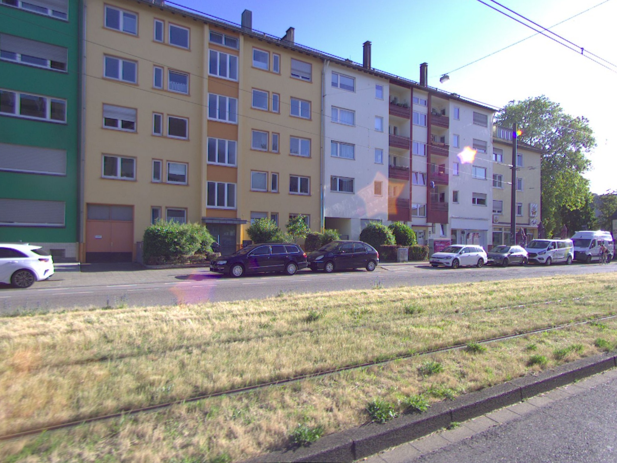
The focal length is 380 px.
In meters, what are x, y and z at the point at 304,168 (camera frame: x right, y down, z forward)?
(-0.31, -4.74, 29.61)

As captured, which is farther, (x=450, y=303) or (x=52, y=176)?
(x=52, y=176)

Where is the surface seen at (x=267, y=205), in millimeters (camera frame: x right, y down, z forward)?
(-3033, -1828, 27967)

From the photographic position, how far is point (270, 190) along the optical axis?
92.1ft

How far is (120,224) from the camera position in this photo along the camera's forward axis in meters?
23.0

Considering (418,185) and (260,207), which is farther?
(418,185)

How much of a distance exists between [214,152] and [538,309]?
73.5 feet

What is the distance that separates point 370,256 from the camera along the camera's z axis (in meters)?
21.2

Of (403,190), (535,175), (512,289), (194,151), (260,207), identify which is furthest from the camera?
(535,175)

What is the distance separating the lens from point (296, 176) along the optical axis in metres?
29.5

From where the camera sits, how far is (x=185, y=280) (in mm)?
14273

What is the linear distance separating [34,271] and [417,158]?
31629 mm

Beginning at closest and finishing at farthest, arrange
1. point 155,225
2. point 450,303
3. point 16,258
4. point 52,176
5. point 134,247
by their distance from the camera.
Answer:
point 450,303 → point 16,258 → point 155,225 → point 52,176 → point 134,247

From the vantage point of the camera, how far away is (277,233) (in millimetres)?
24266

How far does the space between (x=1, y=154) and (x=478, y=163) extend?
4053 cm

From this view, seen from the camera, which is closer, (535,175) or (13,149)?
(13,149)

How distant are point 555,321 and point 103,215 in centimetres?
2328

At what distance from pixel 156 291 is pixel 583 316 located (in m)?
9.94

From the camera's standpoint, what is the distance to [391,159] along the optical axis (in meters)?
36.4

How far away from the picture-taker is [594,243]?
3451 cm

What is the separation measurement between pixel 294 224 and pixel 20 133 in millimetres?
16261

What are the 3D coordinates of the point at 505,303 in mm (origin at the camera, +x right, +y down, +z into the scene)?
(3969, 1389, 7671)

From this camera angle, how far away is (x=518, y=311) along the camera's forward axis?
6833 mm
